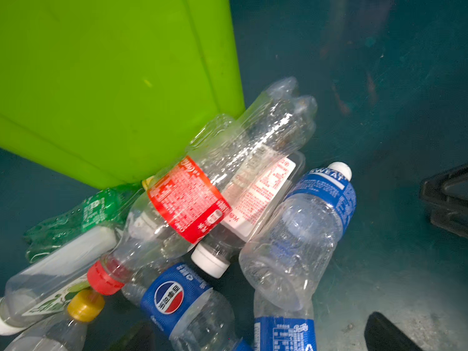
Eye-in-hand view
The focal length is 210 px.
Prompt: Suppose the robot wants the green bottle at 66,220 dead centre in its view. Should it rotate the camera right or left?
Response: left

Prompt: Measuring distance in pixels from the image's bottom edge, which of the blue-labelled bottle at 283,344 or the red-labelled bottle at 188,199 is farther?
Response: the red-labelled bottle

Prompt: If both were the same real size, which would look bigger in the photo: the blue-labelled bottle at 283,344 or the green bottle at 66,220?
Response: the blue-labelled bottle

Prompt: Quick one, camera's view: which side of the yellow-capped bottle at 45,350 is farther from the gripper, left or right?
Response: left

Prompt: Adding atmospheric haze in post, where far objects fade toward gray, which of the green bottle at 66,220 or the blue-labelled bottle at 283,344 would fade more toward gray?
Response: the green bottle

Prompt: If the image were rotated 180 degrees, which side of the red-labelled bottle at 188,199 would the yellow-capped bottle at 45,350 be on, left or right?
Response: right

